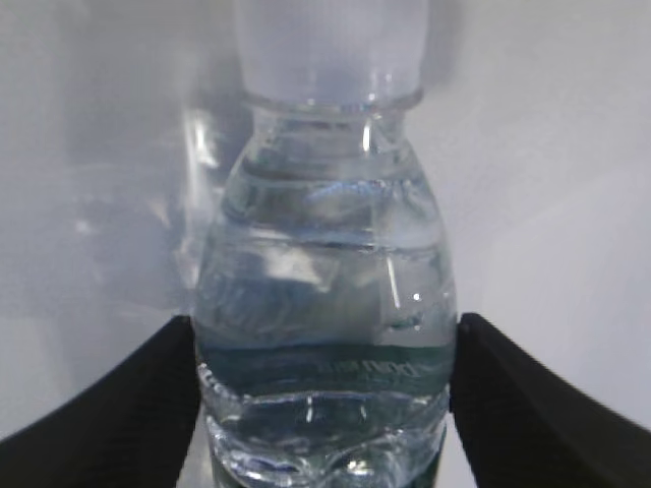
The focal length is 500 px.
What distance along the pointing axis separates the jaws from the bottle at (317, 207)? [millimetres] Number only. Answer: 23
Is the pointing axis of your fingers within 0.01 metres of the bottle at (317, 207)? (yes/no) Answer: no
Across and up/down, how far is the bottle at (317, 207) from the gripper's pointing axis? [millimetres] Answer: 1 left / 22 up
